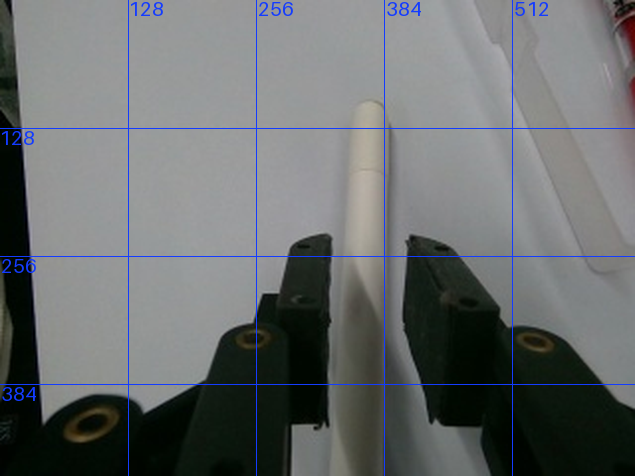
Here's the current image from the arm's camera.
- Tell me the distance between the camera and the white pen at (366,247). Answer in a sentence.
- The white pen at (366,247) appears at a camera distance of 12.7 cm.
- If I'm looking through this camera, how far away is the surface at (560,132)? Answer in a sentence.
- The camera is separated from the surface at (560,132) by 14.3 cm.
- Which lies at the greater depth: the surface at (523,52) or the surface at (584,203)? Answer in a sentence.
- Depth comparison of the surface at (523,52) and the surface at (584,203): the farther is the surface at (523,52).
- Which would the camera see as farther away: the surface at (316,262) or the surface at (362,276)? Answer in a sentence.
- Of the surface at (316,262) and the surface at (362,276), the more remote from the camera is the surface at (362,276).
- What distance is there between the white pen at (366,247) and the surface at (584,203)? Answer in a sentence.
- Between the white pen at (366,247) and the surface at (584,203), the distance is 7.0 cm.
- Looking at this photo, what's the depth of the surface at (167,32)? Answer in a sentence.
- Relative to the camera, the surface at (167,32) sits at a depth of 18.4 cm.
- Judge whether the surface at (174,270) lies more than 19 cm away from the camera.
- no
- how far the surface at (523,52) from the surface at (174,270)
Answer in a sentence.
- The actual distance between the surface at (523,52) and the surface at (174,270) is close to 14.6 cm.
